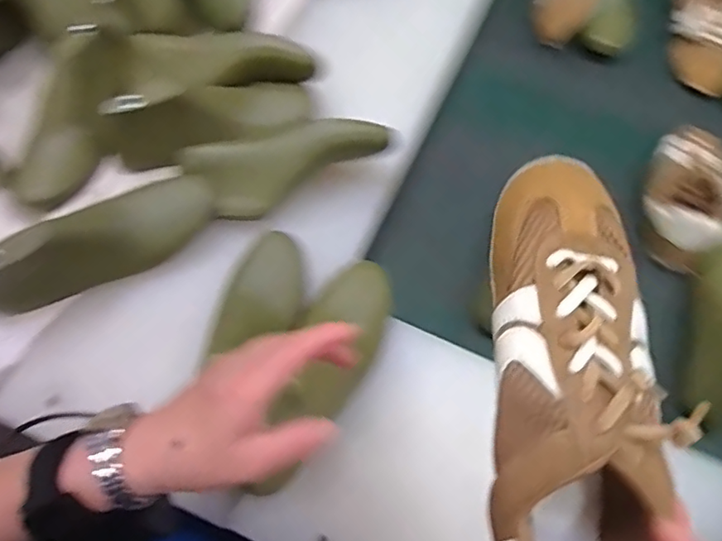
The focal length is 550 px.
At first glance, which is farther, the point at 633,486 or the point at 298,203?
the point at 298,203

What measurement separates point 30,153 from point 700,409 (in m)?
0.604

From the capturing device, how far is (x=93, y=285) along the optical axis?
1.763 feet

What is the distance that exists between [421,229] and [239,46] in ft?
0.977

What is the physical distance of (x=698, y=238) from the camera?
0.651 metres

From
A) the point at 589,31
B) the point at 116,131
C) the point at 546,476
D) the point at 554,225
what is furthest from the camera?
the point at 589,31

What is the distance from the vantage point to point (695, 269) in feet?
2.160

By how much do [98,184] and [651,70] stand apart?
801 mm

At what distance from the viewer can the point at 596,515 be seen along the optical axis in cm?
29.2

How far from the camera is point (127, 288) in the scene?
0.543 meters

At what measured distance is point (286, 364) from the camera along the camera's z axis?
1.012 ft

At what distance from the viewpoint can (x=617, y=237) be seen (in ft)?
0.950

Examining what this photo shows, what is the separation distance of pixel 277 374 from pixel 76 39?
0.479 meters

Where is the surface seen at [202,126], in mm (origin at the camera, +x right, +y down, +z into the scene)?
(-177, -161, 608)

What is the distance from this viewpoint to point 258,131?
2.105 feet

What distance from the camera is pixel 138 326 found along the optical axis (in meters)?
0.530

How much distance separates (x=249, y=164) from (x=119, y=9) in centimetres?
27.8

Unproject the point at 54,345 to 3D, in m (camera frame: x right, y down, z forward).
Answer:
(-0.291, 0.071, 0.508)

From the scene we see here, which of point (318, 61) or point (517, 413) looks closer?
point (517, 413)

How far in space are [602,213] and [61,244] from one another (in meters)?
0.453

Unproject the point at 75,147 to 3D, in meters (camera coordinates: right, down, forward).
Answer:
(-0.306, -0.132, 0.577)

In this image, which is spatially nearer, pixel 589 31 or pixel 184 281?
pixel 184 281

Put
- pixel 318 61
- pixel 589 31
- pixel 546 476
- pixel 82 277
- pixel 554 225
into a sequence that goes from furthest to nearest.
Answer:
pixel 589 31, pixel 318 61, pixel 82 277, pixel 554 225, pixel 546 476
